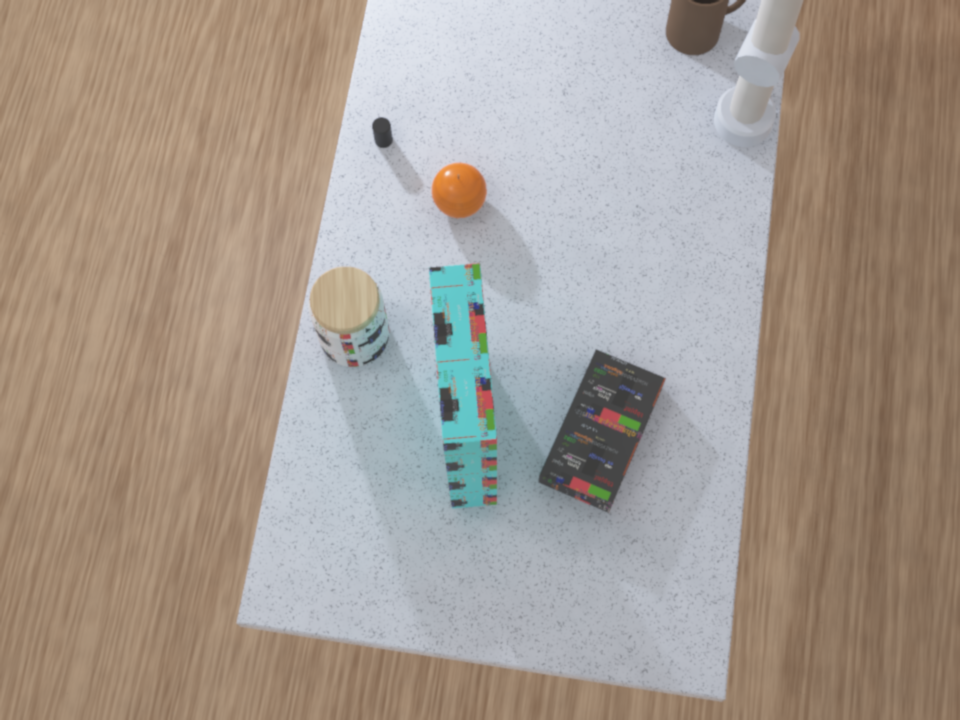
The jar seen at (349,316) appears at a camera distance of 1.57 m.
The box seen at (601,430) appears at a camera distance of 1.61 m.
Pixel (595,351) appears at a camera distance of 1.64 m.
The cylinder seen at (382,132) appears at a camera distance of 1.74 m.
Pixel (451,102) appears at a camera distance of 1.80 m.
Pixel (478,499) appears at a camera distance of 1.59 m.
Of the two, pixel (24,63) and pixel (440,285), the farther is pixel (24,63).
